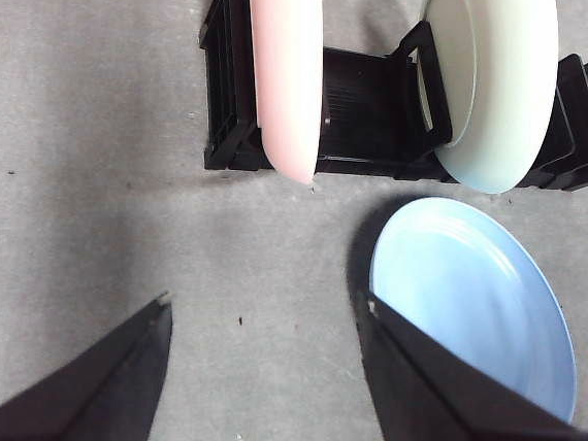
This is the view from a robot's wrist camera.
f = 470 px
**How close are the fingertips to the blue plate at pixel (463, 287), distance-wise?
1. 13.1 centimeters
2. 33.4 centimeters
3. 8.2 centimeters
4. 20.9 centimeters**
2. 33.4 centimeters

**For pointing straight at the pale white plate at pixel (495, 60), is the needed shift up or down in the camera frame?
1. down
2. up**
2. up

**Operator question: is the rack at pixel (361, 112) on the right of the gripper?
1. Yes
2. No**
1. Yes

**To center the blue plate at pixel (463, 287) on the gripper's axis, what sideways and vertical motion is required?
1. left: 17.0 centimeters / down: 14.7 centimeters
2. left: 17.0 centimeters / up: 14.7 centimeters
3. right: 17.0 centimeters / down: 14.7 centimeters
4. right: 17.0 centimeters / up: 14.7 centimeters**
3. right: 17.0 centimeters / down: 14.7 centimeters

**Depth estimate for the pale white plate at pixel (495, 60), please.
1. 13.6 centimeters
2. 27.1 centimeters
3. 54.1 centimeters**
2. 27.1 centimeters

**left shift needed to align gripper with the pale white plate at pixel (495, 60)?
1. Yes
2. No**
2. No

